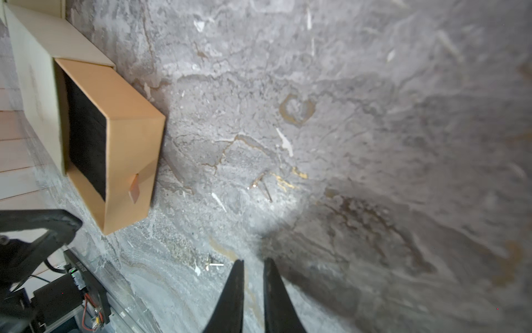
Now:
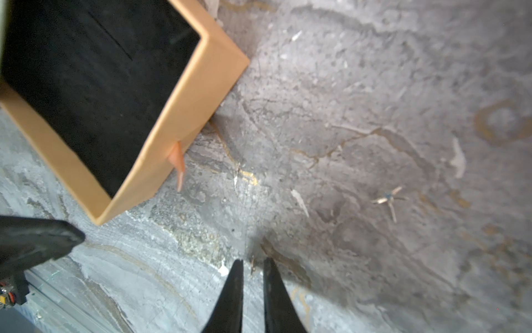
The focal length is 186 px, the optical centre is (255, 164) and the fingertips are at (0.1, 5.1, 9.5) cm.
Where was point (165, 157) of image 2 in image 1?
[132, 186]
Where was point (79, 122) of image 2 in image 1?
[99, 176]
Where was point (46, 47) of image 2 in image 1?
[82, 139]
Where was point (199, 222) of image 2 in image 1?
[176, 232]
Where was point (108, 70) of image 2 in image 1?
[104, 143]
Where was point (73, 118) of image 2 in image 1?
[97, 174]
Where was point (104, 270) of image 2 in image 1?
[141, 284]
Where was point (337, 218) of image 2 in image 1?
[241, 208]
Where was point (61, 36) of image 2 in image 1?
[87, 133]
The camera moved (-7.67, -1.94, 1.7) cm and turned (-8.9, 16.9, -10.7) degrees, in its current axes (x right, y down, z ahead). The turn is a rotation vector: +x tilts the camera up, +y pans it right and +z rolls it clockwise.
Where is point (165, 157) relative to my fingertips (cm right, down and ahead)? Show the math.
Match in image 1: (132, 186)
Lens distortion: small
Without the rotation = (132, 186) rotated by (8.9, -16.9, 10.7) degrees = (30, 123)
Parallax in x = 30 - 165 = -135 px
Pixels from centre = 30 - 255 = -225 px
Depth = (focal length * move right - pixels from centre * move ahead) / parallax = (186 * (-7.67) - (-225) * 1.7) / (-135) = (-1426.62 - (-382.5)) / (-135) = -1044.12 / (-135) = 7.7 cm
Right of the camera = (x - centre x) * depth / focal length = (165 - 255) * 7.7 / 186 = -3.7 cm
Down from the camera = (y - centre y) * depth / focal length = (157 - 164) * 7.7 / 186 = -0.3 cm
From the fingertips = (right, down, depth) - fingertips = (-3.7, -0.3, 7.7) - (0.1, 5.1, 9.5) = (-3.8, -5.4, -1.8) cm
Between the fingers? no
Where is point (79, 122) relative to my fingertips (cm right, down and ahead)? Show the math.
Match in image 1: (99, 176)
Lens distortion: small
Without the rotation = (99, 176) rotated by (8.9, -16.9, 10.7) degrees = (-31, 98)
Parallax in x = -31 - 79 = -110 px
Pixels from centre = -31 - 255 = -286 px
Depth = (focal length * move right - pixels from centre * move ahead) / parallax = (186 * (-7.67) - (-286) * 1.7) / (-110) = (-1426.62 - (-486.2)) / (-110) = -940.42 / (-110) = 8.5 cm
Right of the camera = (x - centre x) * depth / focal length = (79 - 255) * 8.5 / 186 = -8.0 cm
Down from the camera = (y - centre y) * depth / focal length = (122 - 164) * 8.5 / 186 = -1.9 cm
From the fingertips = (right, down, depth) - fingertips = (-8.0, -1.9, 8.5) - (0.1, 5.1, 9.5) = (-8.1, -7.0, -1.0) cm
Between the fingers? no
